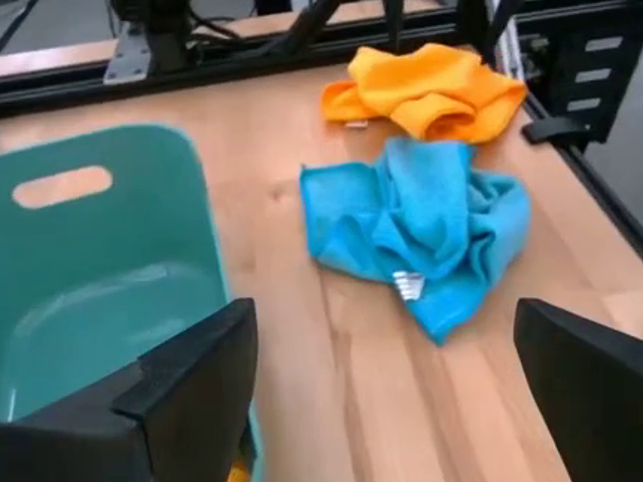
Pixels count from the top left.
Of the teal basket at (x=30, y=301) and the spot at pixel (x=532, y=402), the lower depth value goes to the spot at pixel (x=532, y=402).
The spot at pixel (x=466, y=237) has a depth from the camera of 316 millimeters.
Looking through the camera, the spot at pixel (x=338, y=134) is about 498 millimeters away.
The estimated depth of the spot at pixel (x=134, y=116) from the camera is 568 millimeters.
